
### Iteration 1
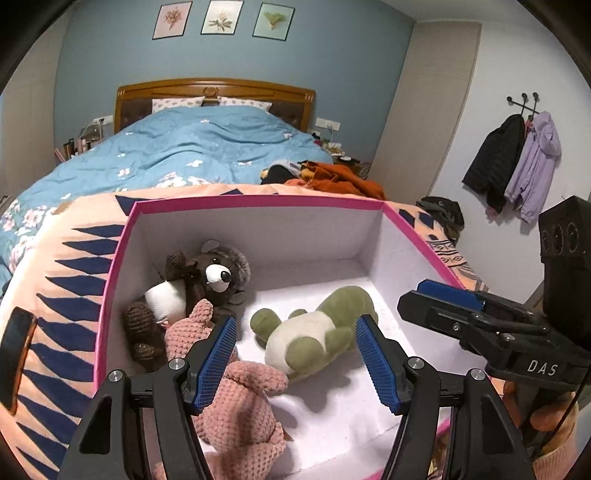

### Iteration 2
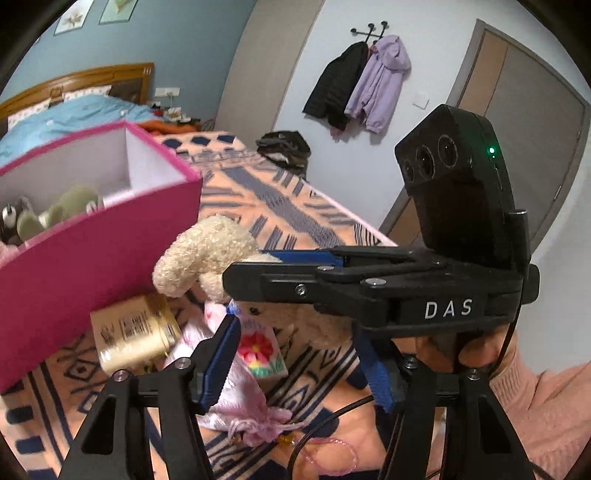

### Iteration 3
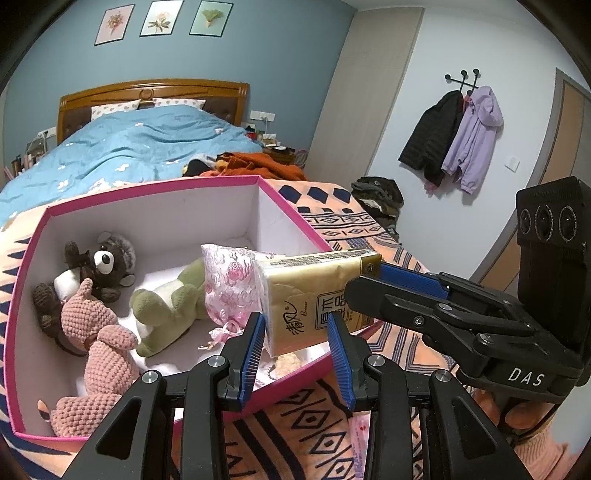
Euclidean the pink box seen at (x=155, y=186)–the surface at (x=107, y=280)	11.8 centimetres
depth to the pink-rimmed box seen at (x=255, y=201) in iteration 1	21.9 centimetres
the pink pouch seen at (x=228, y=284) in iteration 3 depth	17.6 centimetres
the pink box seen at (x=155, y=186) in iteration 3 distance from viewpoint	21.3 centimetres
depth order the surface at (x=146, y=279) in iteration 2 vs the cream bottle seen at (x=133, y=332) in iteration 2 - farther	the surface at (x=146, y=279) in iteration 2
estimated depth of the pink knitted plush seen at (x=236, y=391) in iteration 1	13.3 centimetres
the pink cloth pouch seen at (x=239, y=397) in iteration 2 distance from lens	12.5 centimetres
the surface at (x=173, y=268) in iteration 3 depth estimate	26.2 centimetres
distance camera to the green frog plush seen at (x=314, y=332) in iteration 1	17.1 centimetres
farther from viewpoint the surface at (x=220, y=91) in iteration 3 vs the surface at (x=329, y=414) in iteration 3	the surface at (x=220, y=91) in iteration 3
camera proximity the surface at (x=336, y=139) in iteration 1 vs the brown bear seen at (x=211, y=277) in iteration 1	the brown bear seen at (x=211, y=277) in iteration 1
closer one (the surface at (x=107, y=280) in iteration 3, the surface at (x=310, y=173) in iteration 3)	the surface at (x=107, y=280) in iteration 3
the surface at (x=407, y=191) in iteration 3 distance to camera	144.2 centimetres
